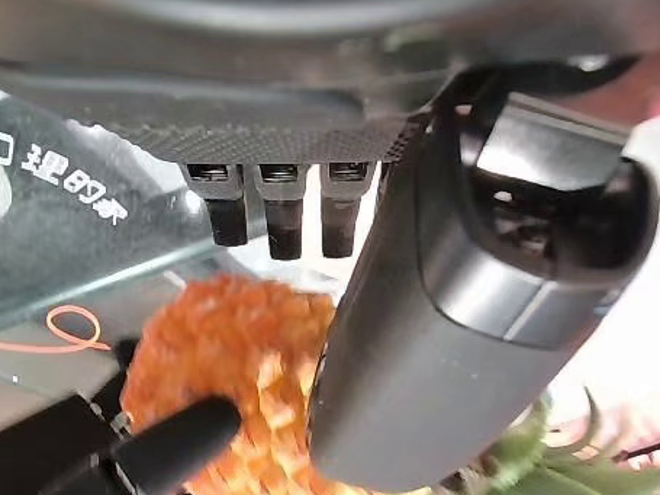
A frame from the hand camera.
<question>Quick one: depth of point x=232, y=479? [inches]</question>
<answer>6.1in</answer>
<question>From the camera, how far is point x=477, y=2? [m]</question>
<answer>0.043m</answer>
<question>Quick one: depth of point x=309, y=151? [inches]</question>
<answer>3.8in</answer>
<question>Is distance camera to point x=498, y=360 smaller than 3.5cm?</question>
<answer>no</answer>
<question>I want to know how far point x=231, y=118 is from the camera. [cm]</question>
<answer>6.3cm</answer>
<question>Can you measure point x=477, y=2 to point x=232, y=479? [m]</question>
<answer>0.163m</answer>
